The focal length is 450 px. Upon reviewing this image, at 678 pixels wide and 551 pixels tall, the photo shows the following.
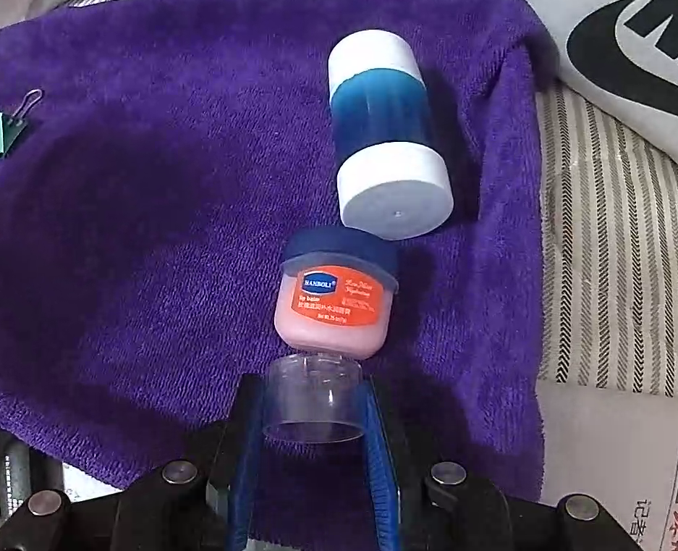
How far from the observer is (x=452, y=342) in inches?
5.29

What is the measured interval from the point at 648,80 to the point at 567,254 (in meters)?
0.084

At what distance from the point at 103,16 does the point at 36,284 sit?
15.4 centimetres

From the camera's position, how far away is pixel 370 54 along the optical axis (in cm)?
14.4

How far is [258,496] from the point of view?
113 mm

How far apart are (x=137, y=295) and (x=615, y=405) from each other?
17.2 centimetres

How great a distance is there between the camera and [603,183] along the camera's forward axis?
0.531ft

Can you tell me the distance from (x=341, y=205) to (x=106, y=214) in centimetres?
10.4

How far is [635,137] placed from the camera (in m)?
0.173

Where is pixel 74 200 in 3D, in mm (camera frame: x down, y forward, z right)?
(-34, 172, -118)

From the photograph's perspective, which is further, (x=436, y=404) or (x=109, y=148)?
(x=109, y=148)

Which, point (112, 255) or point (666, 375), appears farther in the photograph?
point (112, 255)

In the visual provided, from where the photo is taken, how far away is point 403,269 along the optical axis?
0.146 meters

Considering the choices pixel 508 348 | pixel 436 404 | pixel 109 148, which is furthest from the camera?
pixel 109 148

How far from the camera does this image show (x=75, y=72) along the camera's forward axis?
8.26 inches

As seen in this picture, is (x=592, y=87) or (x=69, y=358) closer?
(x=69, y=358)

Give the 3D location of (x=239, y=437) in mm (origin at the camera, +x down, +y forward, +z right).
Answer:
(33, 86, -20)

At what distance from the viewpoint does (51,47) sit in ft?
0.672

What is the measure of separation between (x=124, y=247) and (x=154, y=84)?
9.6 cm

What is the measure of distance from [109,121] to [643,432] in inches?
10.30

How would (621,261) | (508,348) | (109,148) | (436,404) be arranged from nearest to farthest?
(508,348)
(436,404)
(621,261)
(109,148)

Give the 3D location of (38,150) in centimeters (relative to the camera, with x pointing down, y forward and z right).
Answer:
(-6.6, 18.8, -15.7)

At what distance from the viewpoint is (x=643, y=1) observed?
4.49 inches
